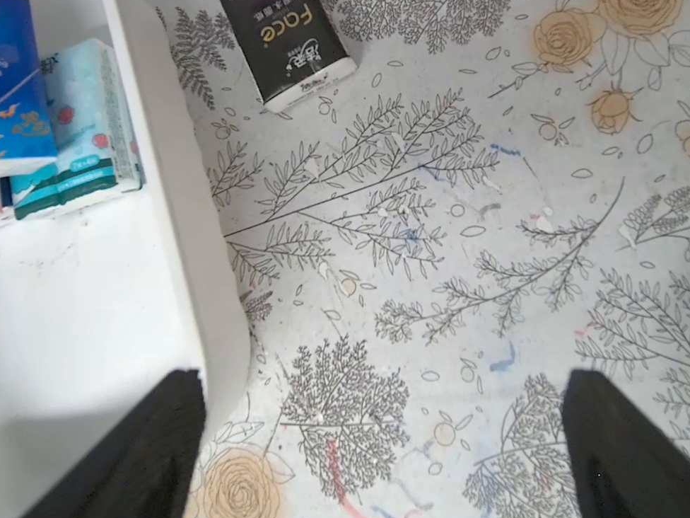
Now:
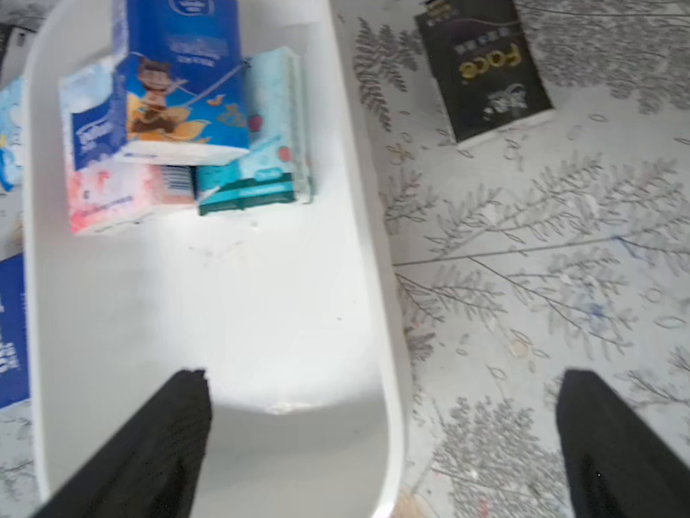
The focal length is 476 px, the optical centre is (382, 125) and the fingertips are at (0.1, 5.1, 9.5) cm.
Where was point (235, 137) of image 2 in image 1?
[37, 147]
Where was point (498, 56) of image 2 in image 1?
[293, 17]
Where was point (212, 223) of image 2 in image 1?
[40, 230]
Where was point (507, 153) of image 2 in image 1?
[321, 109]
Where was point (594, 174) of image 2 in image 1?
[397, 113]
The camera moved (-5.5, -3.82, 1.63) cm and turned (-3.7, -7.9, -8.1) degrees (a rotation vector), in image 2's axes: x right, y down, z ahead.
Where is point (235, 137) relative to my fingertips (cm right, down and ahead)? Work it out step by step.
Match in image 1: (37, 147)
Lens distortion: small
Corrected for the turn = (37, 147) rotated by (3.7, 7.9, 8.1) degrees = (130, 75)
Disparity in x = 130 - 235 = -105 px
Pixels from centre = 130 - 382 = -252 px
Depth = (focal length * move right - pixels from centre * move ahead) / disparity = (476 * (-5.5) - (-252) * 1.63) / (-105) = (-2618 - (-410.76)) / (-105) = -2207.24 / (-105) = 21.0 cm
Right of the camera = (x - centre x) * depth / focal length = (235 - 382) * 21.0 / 476 = -6.5 cm
Down from the camera = (y - centre y) * depth / focal length = (137 - 125) * 21.0 / 476 = 0.5 cm
From the fingertips = (right, down, depth) - fingertips = (-6.5, 0.5, 21.0) - (0.1, 5.1, 9.5) = (-6.6, -4.6, 11.5) cm
Would the fingertips close on that exact spot? no
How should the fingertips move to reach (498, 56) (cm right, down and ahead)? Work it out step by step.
Match in image 1: (293, 17)
Lens distortion: small
Corrected for the turn = (293, 17) rotated by (3.7, 7.9, 8.1) degrees = (377, -21)
Disparity in x = 377 - 498 = -121 px
Pixels from centre = 377 - 382 = -5 px
Depth = (focal length * move right - pixels from centre * move ahead) / disparity = (476 * (-5.5) - (-5) * 1.63) / (-121) = (-2618 - (-8.15)) / (-121) = -2609.85 / (-121) = 21.6 cm
Right of the camera ≈ 5.2 cm
Down from the camera ≈ -2.9 cm
From the fingertips = (right, down, depth) - fingertips = (5.2, -2.9, 21.6) - (0.1, 5.1, 9.5) = (5.1, -8.0, 12.1) cm
Would the fingertips close on that exact spot? no
